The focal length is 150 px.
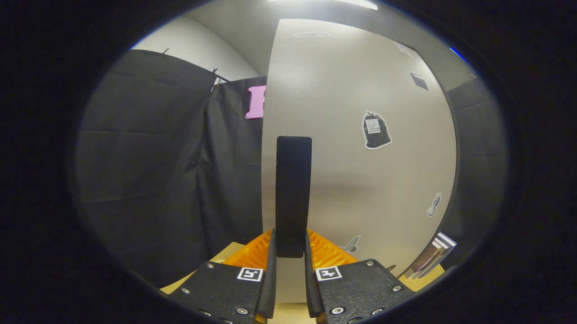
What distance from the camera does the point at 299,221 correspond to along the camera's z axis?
12.7cm

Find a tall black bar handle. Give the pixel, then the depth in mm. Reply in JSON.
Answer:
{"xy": [293, 180], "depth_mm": 124}

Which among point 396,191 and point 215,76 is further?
point 215,76

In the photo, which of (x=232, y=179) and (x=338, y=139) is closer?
(x=338, y=139)

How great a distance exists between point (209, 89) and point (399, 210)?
4.755ft

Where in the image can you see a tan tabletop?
(226, 257)

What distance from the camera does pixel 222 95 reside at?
3.312ft

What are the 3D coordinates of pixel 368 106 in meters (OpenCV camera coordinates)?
(0.100, -0.094, 0.162)

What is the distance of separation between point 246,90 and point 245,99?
0.110 metres

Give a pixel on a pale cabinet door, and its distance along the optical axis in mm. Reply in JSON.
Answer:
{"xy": [355, 89], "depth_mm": 161}

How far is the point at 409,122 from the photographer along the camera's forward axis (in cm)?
16.0

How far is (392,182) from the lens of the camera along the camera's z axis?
0.170m

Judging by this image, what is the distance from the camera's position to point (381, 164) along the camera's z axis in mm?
168

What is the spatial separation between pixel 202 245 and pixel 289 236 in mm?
1207

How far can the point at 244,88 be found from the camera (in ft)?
3.288

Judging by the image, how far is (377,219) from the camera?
0.570 ft

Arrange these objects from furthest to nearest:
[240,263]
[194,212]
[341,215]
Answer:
[194,212]
[341,215]
[240,263]

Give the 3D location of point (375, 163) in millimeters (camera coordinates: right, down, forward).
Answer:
(106, -6, 168)

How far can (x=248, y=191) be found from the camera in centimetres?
93.5

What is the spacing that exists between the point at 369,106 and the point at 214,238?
1237mm
